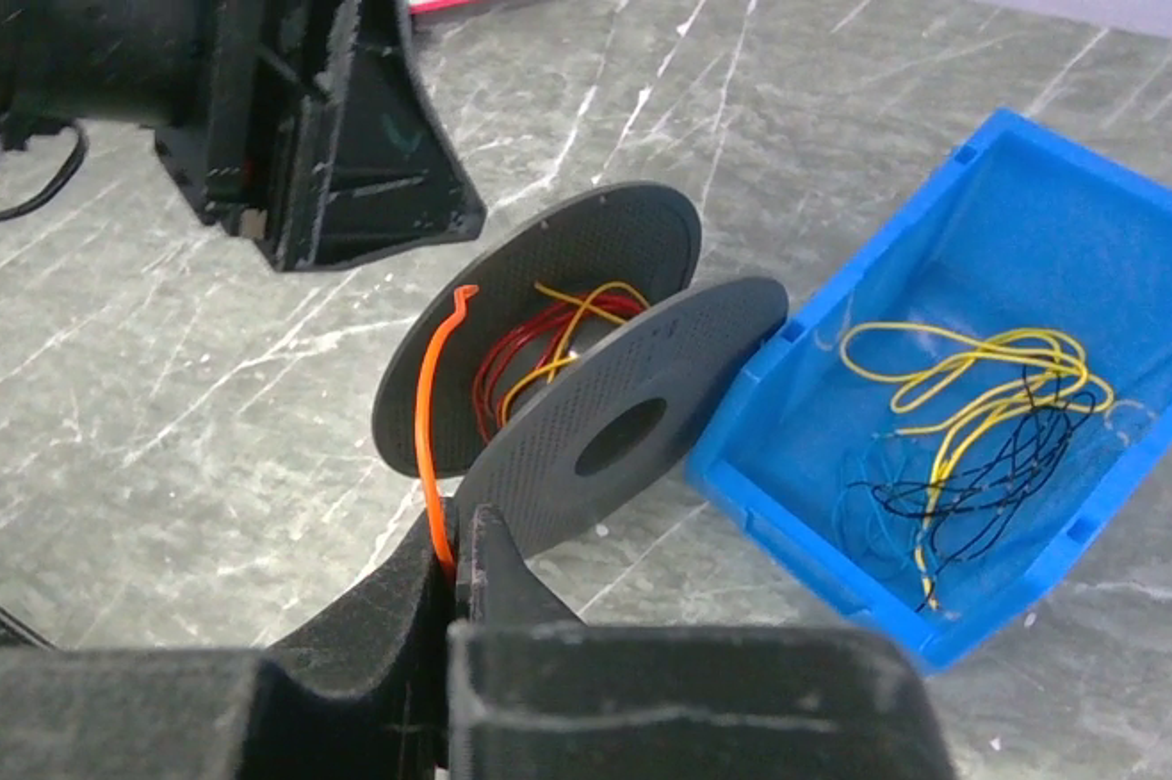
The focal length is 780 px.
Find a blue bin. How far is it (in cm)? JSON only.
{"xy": [1041, 239], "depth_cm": 41.8}
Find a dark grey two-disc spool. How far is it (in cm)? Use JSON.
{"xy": [622, 235], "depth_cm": 35.0}
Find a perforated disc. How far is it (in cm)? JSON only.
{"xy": [537, 462], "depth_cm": 32.7}
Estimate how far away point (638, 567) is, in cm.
44.6
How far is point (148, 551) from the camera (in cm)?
50.4
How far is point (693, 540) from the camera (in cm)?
44.6
